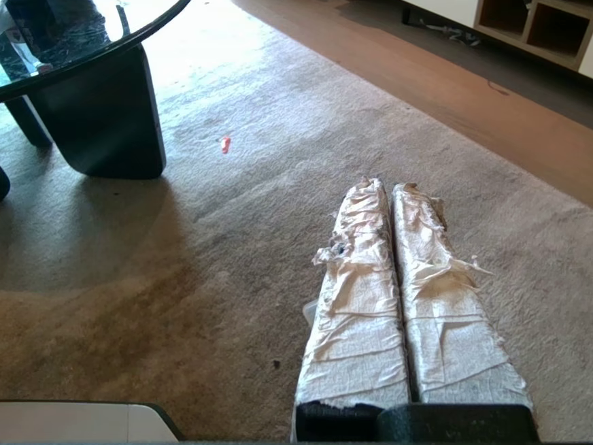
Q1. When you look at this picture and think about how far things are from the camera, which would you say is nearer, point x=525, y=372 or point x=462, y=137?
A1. point x=525, y=372

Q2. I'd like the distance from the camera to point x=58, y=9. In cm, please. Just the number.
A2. 80

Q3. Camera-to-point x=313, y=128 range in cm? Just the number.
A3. 124

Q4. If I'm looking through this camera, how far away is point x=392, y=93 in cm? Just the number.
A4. 134

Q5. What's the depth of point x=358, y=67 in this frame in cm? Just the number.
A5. 147

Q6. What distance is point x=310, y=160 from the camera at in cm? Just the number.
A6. 114

